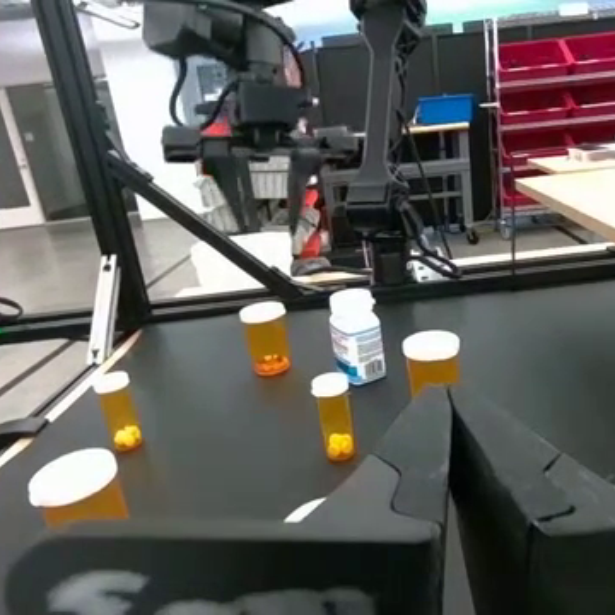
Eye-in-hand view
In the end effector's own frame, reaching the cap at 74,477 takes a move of 7.7in left, 5.8in down and 6.6in forward.
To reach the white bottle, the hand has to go left.
